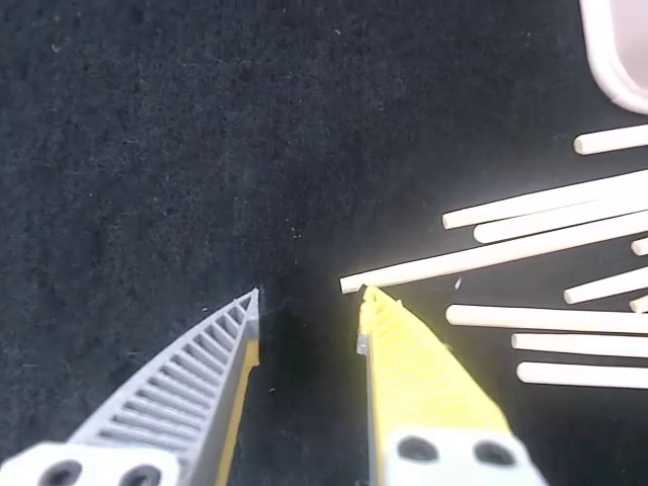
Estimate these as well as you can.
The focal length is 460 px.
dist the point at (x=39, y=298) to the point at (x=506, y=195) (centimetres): 13.7
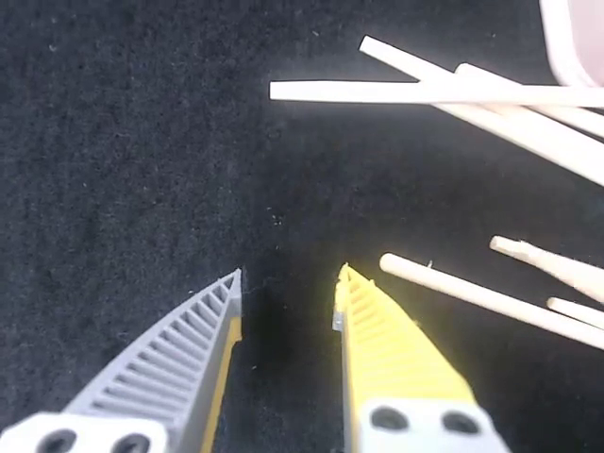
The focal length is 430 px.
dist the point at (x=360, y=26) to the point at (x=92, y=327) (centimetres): 12.5
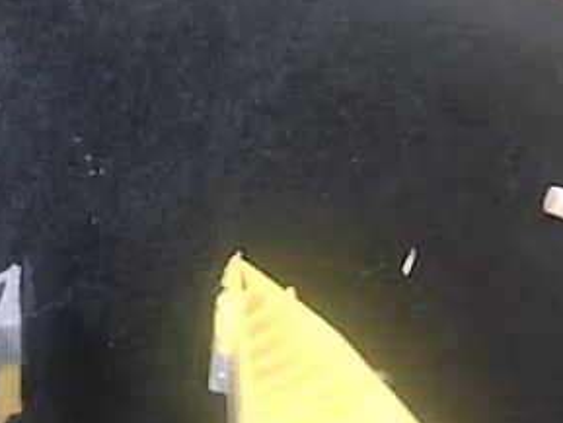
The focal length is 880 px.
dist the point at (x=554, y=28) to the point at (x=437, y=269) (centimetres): 4.1
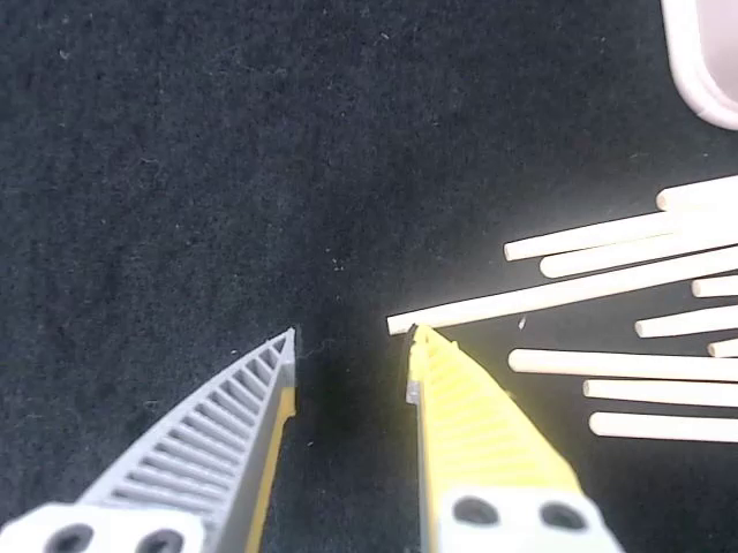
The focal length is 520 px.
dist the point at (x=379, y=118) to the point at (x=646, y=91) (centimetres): 7.0
